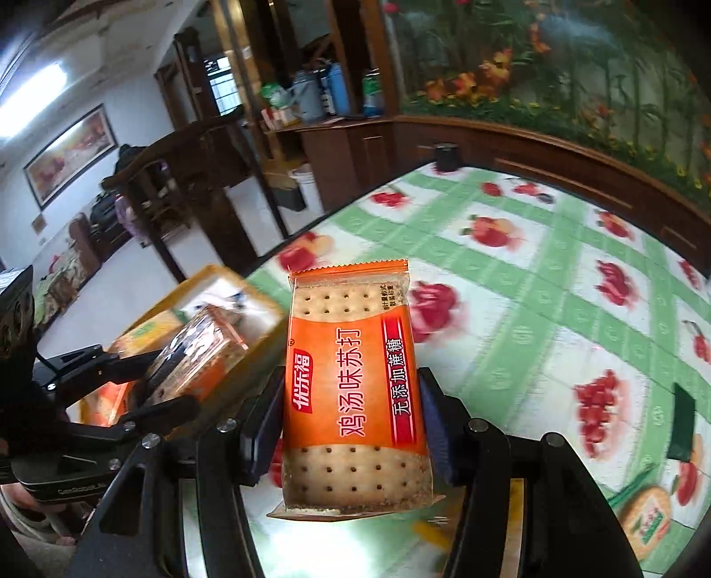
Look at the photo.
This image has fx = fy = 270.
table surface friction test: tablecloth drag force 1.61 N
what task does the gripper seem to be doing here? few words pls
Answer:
picking and placing packaged snacks
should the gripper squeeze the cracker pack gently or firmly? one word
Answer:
gently
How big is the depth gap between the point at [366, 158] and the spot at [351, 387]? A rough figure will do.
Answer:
around 1242 mm
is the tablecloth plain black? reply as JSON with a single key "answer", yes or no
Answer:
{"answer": "no"}
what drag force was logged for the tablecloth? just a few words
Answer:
1.61 N
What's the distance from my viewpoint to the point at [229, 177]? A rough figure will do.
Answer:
around 3119 mm
